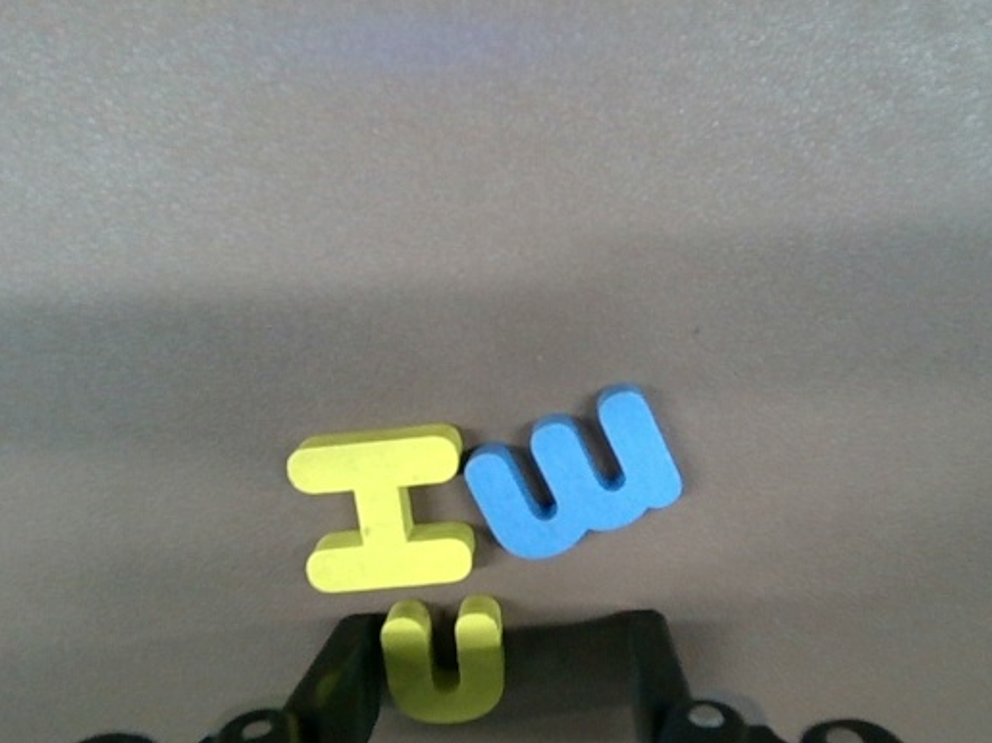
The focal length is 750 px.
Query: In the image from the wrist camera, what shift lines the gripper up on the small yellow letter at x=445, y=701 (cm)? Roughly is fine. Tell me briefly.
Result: Approximately 1 cm left and 0 cm down.
